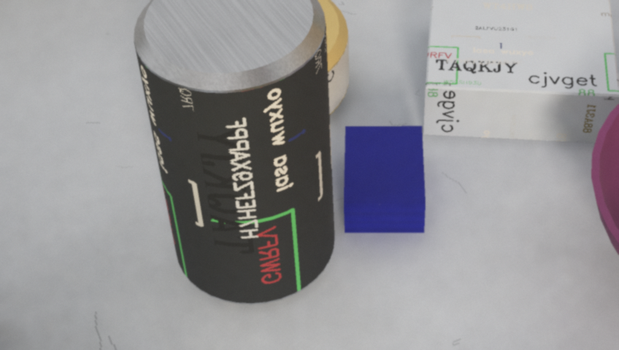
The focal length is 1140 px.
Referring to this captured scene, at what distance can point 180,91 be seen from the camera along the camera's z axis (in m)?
0.373

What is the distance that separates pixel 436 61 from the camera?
0.508m

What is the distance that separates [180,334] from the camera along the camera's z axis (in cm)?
44.7

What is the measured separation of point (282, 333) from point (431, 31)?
0.537ft

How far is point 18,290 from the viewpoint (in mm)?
466

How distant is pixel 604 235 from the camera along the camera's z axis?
18.60 inches

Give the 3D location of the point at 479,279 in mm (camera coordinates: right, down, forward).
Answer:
(69, 42, 459)

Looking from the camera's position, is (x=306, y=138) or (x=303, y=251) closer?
(x=306, y=138)

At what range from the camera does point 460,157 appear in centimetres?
50.7

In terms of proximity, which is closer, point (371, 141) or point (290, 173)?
point (290, 173)

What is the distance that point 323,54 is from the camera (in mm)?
390

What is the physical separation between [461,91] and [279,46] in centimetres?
14.2

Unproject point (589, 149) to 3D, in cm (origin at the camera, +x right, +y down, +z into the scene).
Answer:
(12.5, -1.2, 50.7)

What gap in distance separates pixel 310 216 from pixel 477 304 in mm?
78

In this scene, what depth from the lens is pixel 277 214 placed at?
415 mm

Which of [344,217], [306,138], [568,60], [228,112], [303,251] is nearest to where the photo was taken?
[228,112]

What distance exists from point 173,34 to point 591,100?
0.656 ft

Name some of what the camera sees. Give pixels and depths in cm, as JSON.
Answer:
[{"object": "can", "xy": [241, 141], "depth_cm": 38.5}]
